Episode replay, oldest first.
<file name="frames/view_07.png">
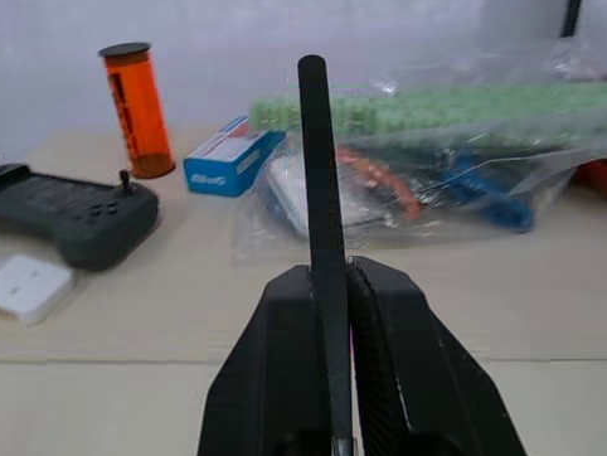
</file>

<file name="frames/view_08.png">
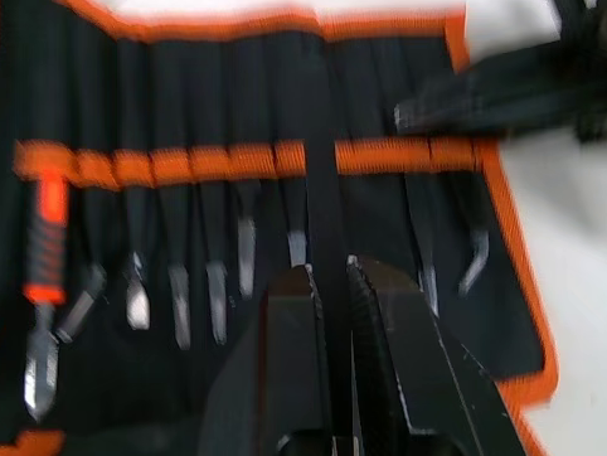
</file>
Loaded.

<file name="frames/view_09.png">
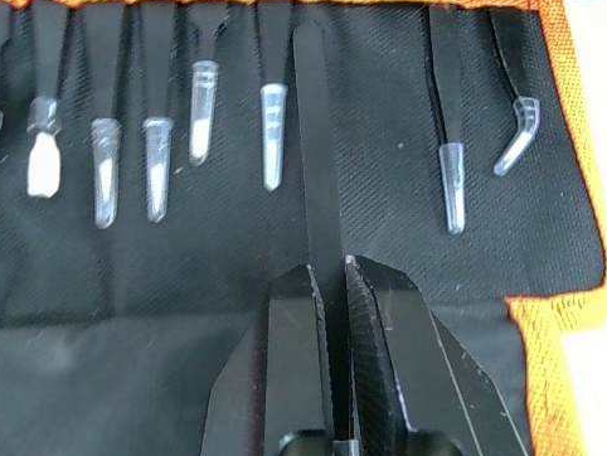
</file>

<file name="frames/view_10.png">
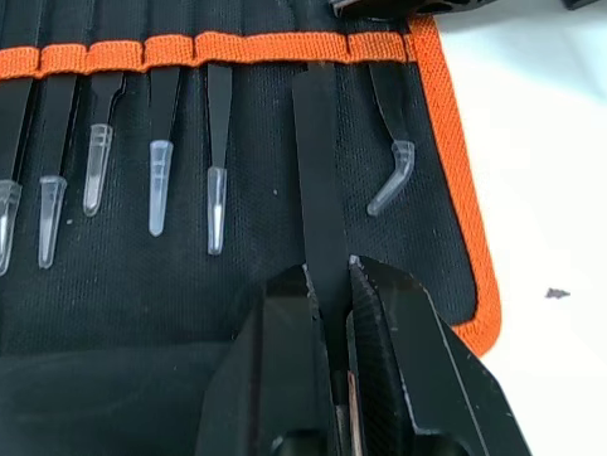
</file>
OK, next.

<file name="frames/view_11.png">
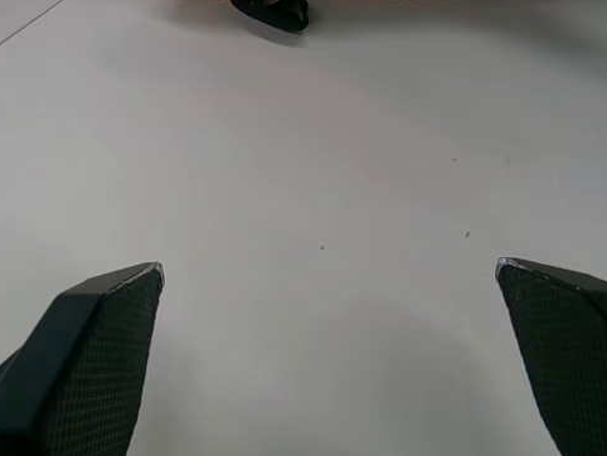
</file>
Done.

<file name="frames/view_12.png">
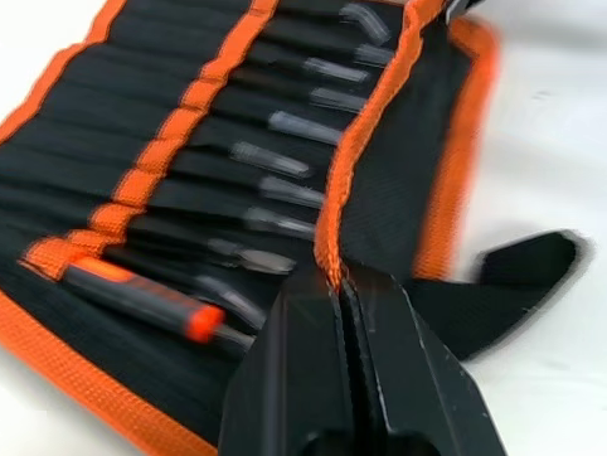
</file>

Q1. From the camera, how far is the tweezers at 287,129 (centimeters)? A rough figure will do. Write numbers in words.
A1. Seventeen centimetres

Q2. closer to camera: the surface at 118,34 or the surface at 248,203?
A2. The surface at 248,203

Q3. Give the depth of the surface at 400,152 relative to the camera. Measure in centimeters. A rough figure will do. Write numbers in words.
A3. Fifteen centimetres

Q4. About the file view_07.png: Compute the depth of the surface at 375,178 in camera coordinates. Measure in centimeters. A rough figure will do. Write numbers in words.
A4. Thirty-four centimetres

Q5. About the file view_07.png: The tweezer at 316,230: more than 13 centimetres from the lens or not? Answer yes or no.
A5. No

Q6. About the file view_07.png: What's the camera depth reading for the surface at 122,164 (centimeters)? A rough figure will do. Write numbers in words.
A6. Fifty-one centimetres

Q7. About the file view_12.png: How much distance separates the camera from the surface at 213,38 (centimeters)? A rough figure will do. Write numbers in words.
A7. Twenty centimetres

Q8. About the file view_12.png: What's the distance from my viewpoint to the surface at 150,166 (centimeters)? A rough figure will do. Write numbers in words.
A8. Sixteen centimetres

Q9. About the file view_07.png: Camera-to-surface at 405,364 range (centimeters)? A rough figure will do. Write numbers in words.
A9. Seven centimetres

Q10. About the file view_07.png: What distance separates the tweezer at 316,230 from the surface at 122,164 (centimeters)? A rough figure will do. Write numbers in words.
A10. Forty-six centimetres

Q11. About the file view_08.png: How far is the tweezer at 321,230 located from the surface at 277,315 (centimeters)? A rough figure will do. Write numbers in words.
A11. Four centimetres

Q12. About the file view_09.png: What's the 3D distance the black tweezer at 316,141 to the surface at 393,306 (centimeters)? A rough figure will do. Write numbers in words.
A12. Six centimetres

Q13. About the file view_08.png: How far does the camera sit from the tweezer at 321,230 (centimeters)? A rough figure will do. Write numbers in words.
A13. Ten centimetres

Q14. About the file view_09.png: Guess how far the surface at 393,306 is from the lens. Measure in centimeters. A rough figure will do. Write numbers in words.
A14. Seven centimetres

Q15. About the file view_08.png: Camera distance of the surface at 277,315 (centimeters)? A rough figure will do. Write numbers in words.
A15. Seven centimetres

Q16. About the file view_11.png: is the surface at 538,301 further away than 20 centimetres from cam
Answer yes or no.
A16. No

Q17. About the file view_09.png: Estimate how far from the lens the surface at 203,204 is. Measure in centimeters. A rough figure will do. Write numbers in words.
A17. Twelve centimetres

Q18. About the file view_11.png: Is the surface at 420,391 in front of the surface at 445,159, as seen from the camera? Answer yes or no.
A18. Yes

